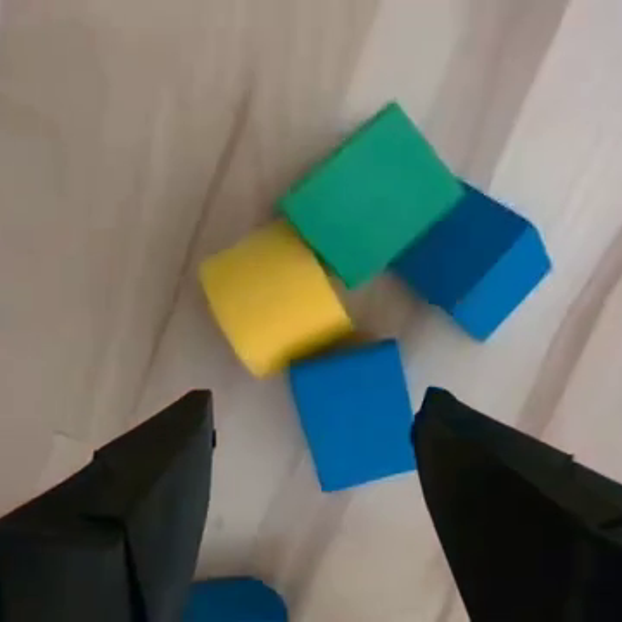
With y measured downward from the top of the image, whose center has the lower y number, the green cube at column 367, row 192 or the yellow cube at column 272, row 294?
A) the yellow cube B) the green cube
B) the green cube
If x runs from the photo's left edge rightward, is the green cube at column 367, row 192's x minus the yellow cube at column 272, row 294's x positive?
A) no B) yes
B) yes
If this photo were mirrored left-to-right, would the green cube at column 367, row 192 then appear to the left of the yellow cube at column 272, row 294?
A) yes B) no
A) yes
